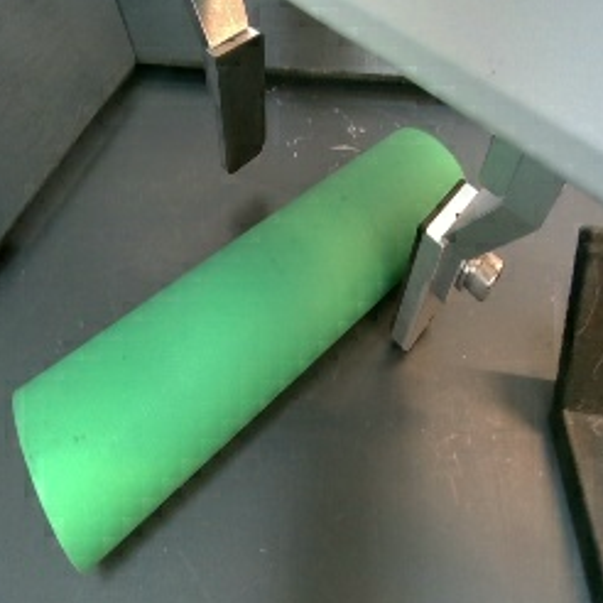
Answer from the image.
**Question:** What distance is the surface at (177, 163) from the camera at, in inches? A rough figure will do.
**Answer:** 8 in

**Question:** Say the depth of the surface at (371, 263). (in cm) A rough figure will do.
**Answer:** 12 cm

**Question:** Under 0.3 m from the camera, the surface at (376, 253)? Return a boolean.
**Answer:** true

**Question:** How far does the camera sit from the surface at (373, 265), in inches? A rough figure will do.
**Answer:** 5 in

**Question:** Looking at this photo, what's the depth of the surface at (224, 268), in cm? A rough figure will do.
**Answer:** 11 cm

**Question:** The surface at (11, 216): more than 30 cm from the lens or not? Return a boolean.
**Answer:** false

